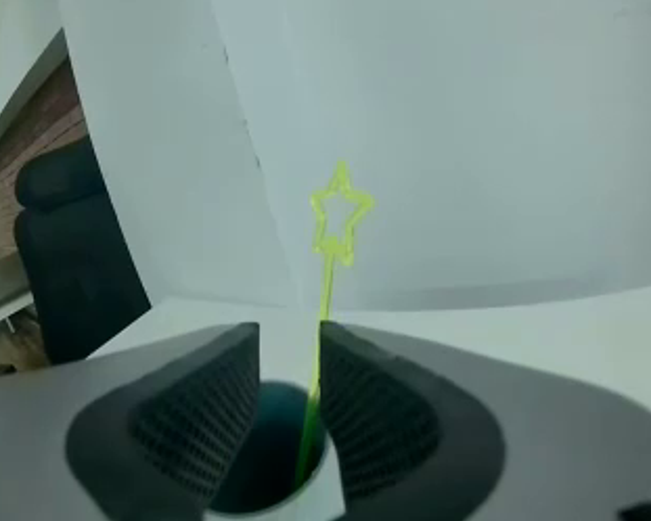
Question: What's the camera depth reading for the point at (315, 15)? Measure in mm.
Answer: 402

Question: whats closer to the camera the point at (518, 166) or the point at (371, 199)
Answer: point at (518, 166)

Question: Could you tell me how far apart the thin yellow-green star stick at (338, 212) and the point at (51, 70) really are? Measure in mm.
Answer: 1005

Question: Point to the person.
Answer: can't see any person

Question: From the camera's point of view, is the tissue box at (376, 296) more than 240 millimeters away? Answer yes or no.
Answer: no tissue box in this image

